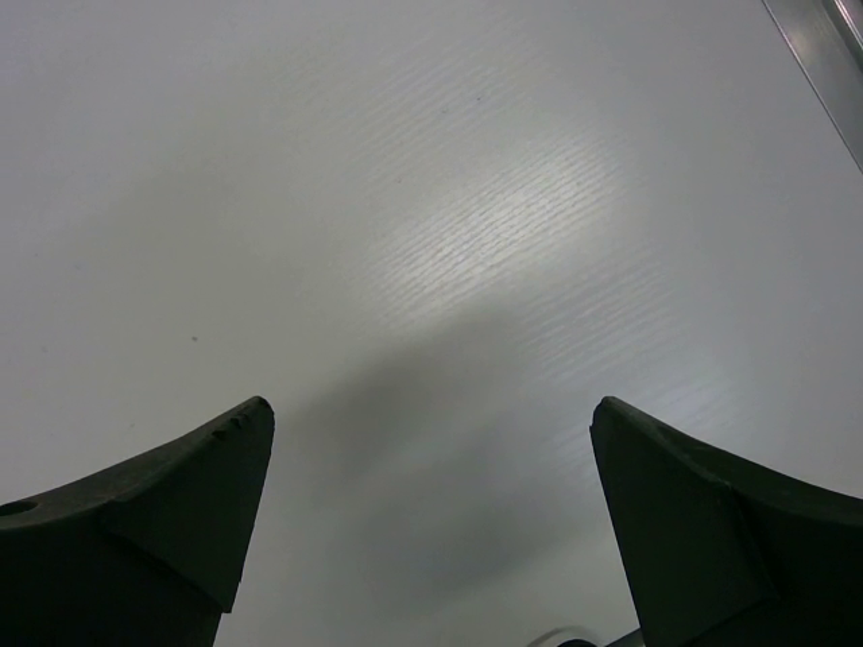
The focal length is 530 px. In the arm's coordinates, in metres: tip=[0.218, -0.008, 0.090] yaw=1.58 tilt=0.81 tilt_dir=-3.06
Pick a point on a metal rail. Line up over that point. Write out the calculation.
Metal rail: pixel (825, 47)
Where the gripper would land: (450, 369)
Error right in the image ≈ 0.171 m
Error up in the image ≈ 0.144 m
Image right, in the arm's axes = (cos(yaw), sin(yaw)) = (cos(1.58), sin(1.58)) = (-0.009, 1.000)
Image up, in the arm's axes = (-sin(yaw), cos(yaw)) = (-1.000, -0.009)
Move = error right × image right + error up × image up = 0.171 × (-0.009, 1.000) + 0.144 × (-1.000, -0.009) = (-0.146, 0.170) m
Goal = tip + move = (0.218, -0.008) + (-0.146, 0.170) = (0.072, 0.162) m
Distance to move = √((-0.146)² + 0.170²) = 0.224 m
Lined up to begin with (within 0.02 m)? 0.224 ≥ 0.02, so no
